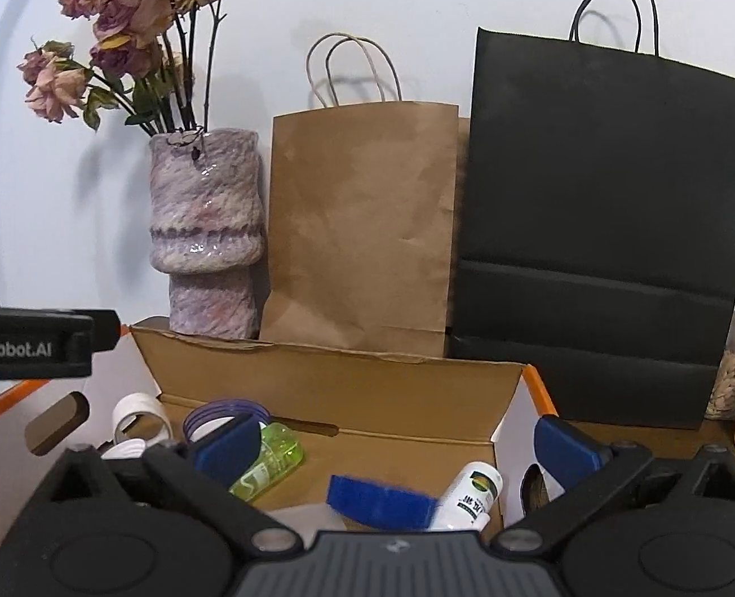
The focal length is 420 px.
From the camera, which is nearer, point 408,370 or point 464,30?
point 408,370

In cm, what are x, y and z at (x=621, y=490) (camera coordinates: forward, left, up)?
(6.4, -4.9, -3.7)

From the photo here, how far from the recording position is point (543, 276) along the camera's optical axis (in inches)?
12.34

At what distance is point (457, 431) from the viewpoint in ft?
0.967

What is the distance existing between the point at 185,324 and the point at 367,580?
0.441 m

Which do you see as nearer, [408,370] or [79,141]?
[408,370]

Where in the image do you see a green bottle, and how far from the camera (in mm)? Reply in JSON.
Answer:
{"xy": [271, 461], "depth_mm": 238}

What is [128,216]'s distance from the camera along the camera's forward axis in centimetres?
58.0

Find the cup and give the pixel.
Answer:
[136, 413]

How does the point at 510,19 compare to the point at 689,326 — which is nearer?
the point at 689,326

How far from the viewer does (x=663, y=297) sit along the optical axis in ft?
0.923

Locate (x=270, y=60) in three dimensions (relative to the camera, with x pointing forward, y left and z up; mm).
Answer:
(447, 124, 293)

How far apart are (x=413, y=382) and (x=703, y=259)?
10.29 inches

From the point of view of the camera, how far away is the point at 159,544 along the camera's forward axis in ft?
0.163

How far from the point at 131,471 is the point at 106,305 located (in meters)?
0.707

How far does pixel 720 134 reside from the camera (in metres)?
0.231

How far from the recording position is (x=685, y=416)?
0.288m

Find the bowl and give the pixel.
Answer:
(218, 413)

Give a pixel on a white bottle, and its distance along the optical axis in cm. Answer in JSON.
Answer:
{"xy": [469, 495], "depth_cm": 20.5}

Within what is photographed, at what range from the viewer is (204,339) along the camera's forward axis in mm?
315

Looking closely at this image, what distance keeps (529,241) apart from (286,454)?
0.783 feet
